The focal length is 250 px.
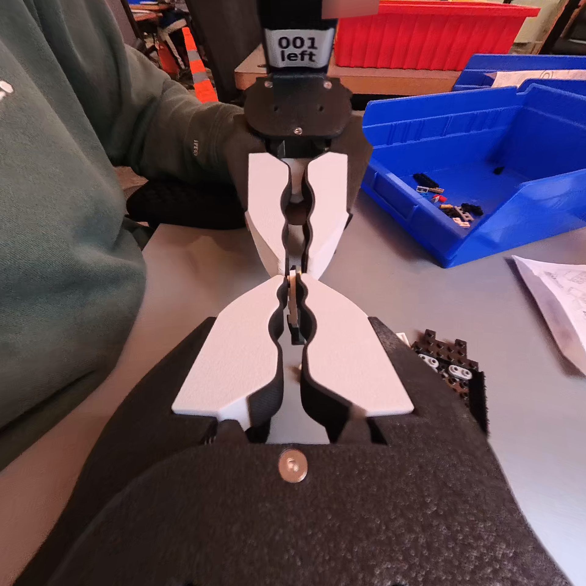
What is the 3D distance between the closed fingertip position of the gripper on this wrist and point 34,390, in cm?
16.5

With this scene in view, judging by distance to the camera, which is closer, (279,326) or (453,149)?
(279,326)

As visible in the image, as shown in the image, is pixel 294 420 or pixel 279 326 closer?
pixel 279 326

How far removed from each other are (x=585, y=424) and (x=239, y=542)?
0.258m

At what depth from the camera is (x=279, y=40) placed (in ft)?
0.472

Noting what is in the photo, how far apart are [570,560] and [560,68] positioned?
2.721 feet

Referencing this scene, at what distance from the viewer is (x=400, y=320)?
22.5cm

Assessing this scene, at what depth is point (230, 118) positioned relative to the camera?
0.888ft

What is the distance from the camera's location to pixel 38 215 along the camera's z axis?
15.2cm

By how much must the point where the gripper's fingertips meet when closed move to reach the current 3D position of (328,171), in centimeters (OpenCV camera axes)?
(2.3, -7.1, 1.6)

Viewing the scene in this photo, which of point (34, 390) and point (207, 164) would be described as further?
point (207, 164)

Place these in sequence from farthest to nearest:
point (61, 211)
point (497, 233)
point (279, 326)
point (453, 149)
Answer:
point (453, 149), point (497, 233), point (61, 211), point (279, 326)

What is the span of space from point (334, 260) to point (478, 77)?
0.609 m

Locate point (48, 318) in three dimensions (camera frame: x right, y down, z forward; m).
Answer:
(-0.155, 0.016, 0.155)

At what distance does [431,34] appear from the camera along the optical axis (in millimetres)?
546

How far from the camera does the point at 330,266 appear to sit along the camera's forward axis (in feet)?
0.877

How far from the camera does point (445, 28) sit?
0.537 metres

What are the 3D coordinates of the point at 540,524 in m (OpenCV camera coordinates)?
(0.141, 0.132, 0.140)

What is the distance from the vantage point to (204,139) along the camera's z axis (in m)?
0.286

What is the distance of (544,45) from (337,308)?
365.5 centimetres

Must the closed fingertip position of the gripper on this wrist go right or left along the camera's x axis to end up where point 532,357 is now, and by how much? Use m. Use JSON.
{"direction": "right", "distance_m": 0.199}

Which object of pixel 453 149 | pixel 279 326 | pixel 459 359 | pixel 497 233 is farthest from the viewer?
pixel 453 149

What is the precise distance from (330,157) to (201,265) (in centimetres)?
17.1

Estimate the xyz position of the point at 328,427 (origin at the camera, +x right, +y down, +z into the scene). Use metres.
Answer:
(0.011, 0.041, 0.075)

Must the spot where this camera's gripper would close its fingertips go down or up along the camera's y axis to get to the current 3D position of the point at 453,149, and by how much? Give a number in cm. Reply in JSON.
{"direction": "up", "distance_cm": 21.7}

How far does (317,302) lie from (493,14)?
817 mm

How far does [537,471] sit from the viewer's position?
0.511 feet
